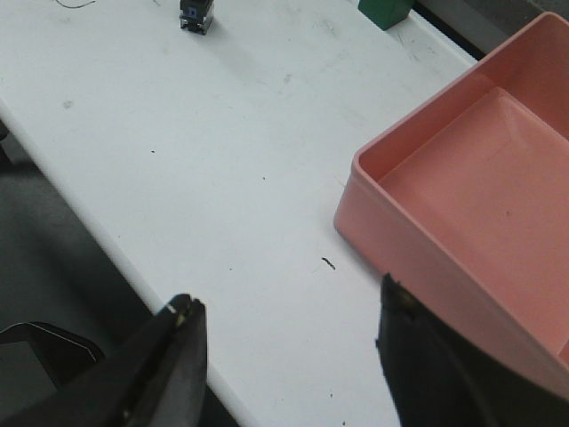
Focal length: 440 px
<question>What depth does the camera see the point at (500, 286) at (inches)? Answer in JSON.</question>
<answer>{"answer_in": 15.8}</answer>
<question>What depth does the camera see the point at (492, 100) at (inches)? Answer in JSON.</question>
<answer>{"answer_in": 20.3}</answer>
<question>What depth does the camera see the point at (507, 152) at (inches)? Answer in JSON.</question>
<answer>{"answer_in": 18.9}</answer>
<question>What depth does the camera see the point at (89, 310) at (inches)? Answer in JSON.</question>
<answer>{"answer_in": 40.3}</answer>
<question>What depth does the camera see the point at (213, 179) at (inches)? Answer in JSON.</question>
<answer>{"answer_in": 16.1}</answer>
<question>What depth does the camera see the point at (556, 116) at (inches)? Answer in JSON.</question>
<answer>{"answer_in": 19.6}</answer>
